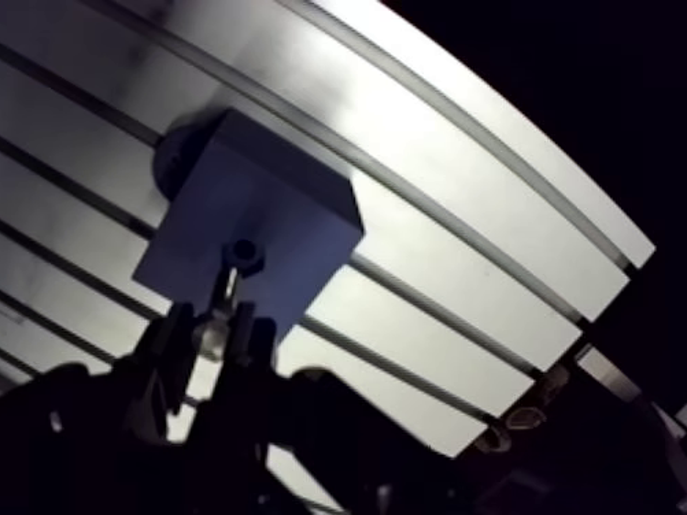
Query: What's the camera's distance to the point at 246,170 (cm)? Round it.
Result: It's about 20 cm away.
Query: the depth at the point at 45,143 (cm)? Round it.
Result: I'd estimate 26 cm.
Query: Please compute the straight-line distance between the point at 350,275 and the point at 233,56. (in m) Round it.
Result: Around 0.14 m, point to point.
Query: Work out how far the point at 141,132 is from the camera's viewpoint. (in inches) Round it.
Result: Roughly 10 in from the viewpoint.
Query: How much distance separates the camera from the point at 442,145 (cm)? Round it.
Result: 28 cm from the camera.
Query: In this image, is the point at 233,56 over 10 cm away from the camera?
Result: Yep.
